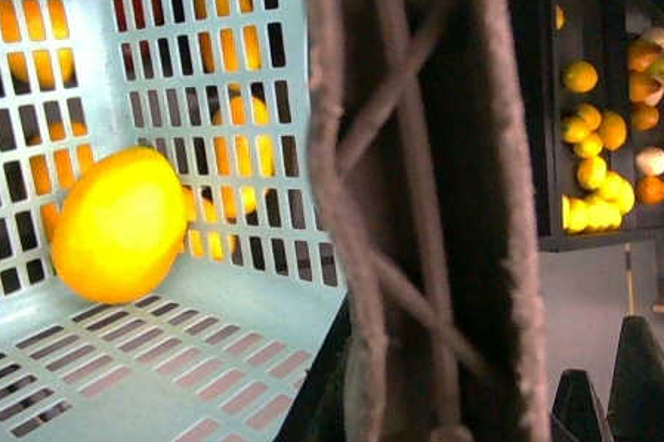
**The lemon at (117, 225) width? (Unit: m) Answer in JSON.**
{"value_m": 0.064}

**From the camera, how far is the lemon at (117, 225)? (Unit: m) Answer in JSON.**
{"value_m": 0.291}

